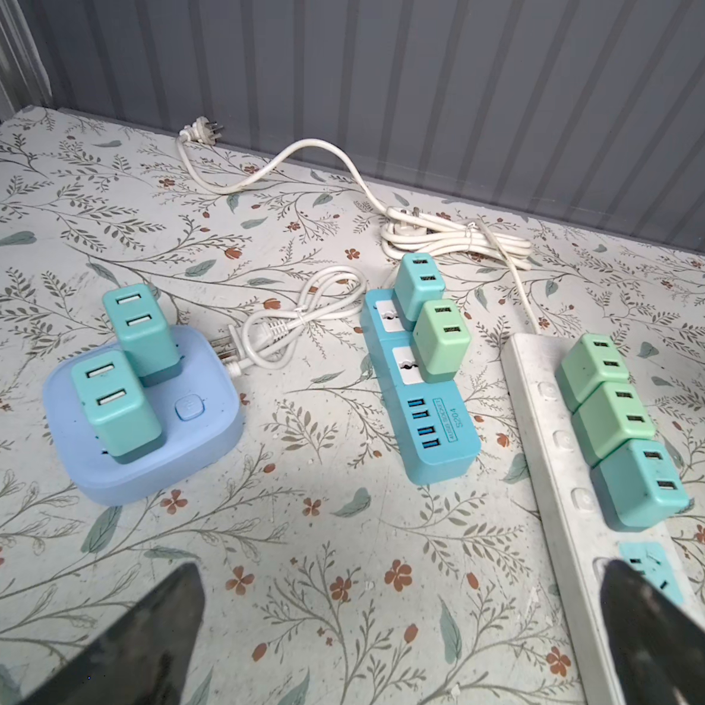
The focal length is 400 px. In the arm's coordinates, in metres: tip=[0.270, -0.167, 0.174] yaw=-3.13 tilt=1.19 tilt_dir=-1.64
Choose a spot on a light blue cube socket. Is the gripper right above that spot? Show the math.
Light blue cube socket: pixel (151, 456)
Going straight down, the gripper lands at: (335, 668)
Gap right in the image ≈ -0.117 m
Gap up in the image ≈ 0.089 m
Image right, in the arm's axes = (cos(yaw), sin(yaw)) = (cos(-3.13), sin(-3.13)) = (-1.000, -0.012)
Image up, in the arm's axes = (-sin(yaw), cos(yaw)) = (0.012, -1.000)
Move = gap right × image right + gap up × image up = -0.117 × (-1.000, -0.012) + 0.089 × (0.012, -1.000) = (0.118, -0.088) m
Goal = tip + move = (0.270, -0.167) + (0.118, -0.088) = (0.388, -0.255) m
Distance to move = √(0.118² + (-0.088)²) = 0.147 m
Lined up (within 0.02 m)? 0.147 ≥ 0.02, so no
